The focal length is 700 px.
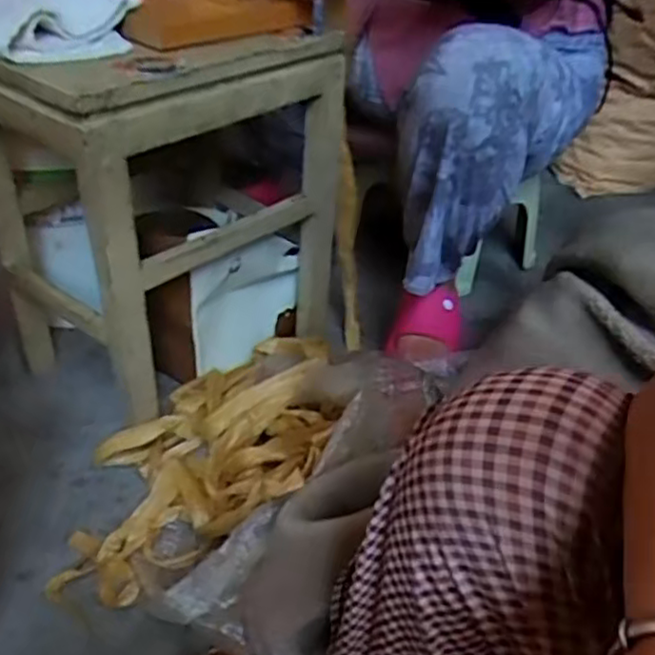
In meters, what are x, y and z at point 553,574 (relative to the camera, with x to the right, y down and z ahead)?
(0.096, 0.105, 0.297)

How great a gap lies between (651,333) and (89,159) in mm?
584

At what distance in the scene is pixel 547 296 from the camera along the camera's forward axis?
2.710 ft

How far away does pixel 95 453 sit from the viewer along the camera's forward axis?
2.754ft

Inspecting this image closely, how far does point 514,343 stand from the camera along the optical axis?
798mm

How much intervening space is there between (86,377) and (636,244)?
0.745 m

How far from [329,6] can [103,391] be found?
0.603 meters

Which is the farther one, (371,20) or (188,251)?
(371,20)

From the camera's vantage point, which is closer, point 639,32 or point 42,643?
point 42,643

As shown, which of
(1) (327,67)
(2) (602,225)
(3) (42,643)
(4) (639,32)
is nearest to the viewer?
(3) (42,643)

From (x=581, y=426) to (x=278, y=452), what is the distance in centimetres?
46.5

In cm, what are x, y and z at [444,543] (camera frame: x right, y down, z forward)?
(5.5, 10.1, 32.6)

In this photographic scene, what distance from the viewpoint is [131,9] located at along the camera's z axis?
69.8cm

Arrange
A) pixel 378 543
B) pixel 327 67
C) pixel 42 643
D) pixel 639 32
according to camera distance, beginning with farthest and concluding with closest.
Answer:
pixel 639 32 > pixel 327 67 > pixel 42 643 > pixel 378 543

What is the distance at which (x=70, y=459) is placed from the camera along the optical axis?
0.850 m

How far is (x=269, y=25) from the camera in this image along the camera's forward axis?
2.443 feet

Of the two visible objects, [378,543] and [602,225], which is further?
[602,225]

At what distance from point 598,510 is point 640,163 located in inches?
56.70

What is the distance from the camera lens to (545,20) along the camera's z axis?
0.928 metres

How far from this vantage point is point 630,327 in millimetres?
753

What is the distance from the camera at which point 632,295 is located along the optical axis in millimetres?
769

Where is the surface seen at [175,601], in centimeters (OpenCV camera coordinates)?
(-13.5, 24.3, 60.9)

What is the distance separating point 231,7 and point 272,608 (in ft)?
1.933
